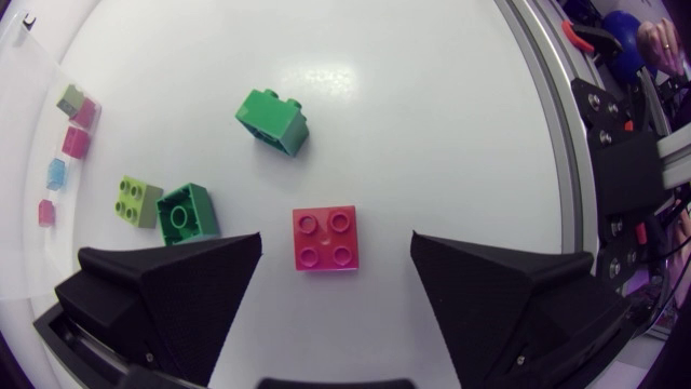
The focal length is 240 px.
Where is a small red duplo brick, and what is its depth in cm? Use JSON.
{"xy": [325, 226], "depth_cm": 11.9}
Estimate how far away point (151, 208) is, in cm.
13.8
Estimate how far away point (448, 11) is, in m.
0.170
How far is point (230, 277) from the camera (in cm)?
7.7
